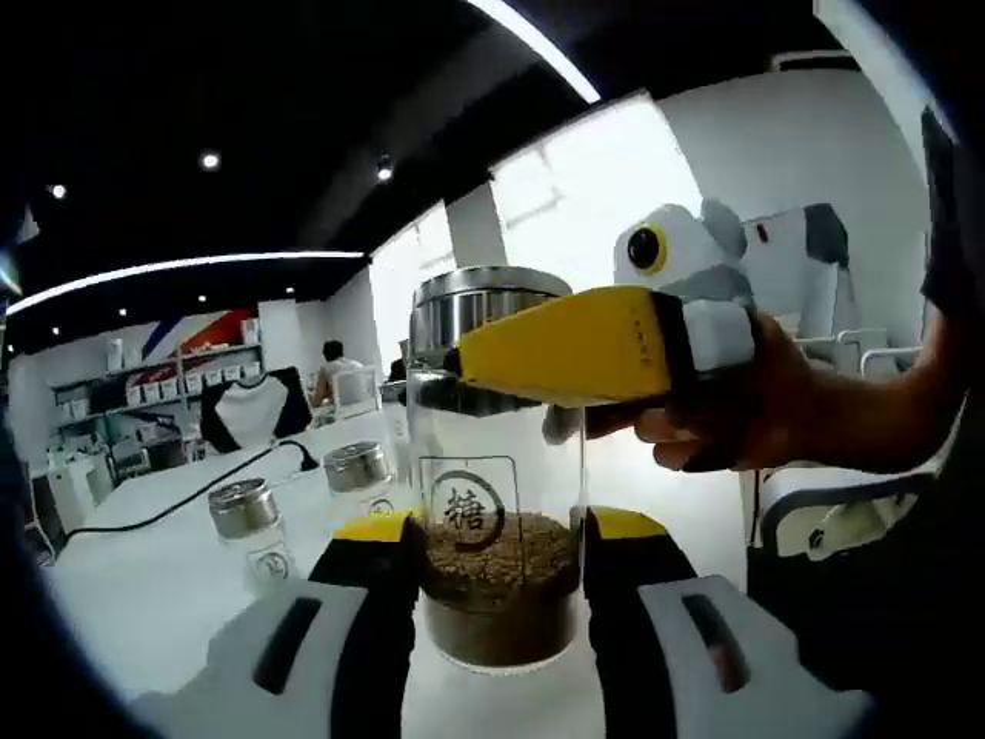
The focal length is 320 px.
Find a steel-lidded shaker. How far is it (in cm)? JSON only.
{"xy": [497, 481], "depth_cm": 8.1}
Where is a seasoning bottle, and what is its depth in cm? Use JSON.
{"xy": [243, 511], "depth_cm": 11.4}
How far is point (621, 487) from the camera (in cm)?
25.2
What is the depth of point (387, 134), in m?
2.115
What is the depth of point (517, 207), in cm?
268.6
